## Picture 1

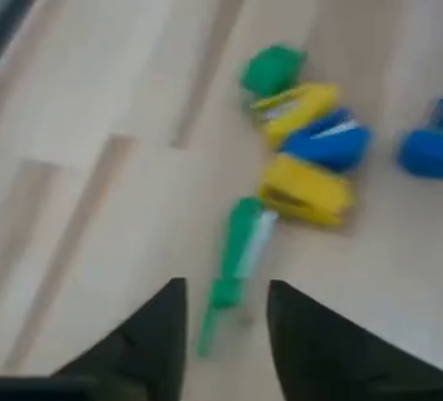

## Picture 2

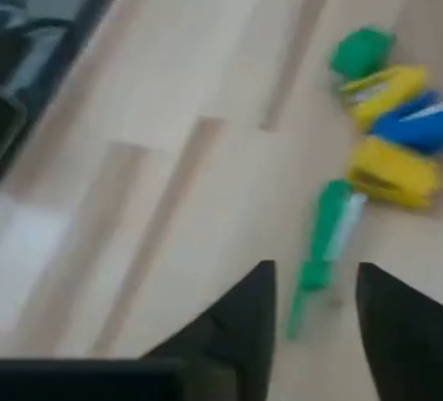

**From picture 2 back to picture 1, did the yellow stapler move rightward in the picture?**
no

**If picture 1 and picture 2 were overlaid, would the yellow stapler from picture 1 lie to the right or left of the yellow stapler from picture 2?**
left

